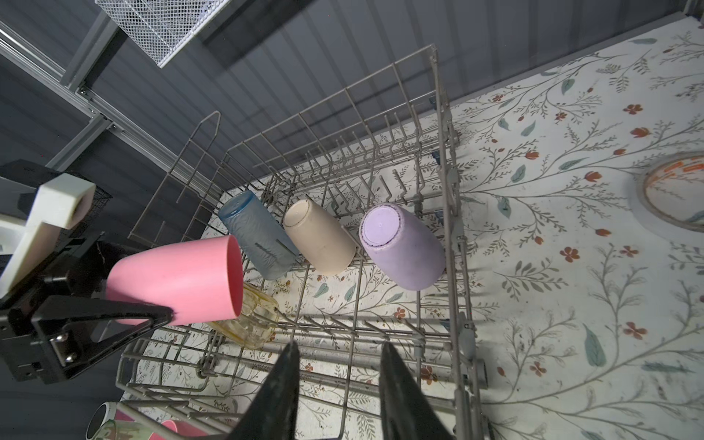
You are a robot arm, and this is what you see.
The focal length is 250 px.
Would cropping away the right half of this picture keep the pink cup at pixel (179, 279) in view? yes
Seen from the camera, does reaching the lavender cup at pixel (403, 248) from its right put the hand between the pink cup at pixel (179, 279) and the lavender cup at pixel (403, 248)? no
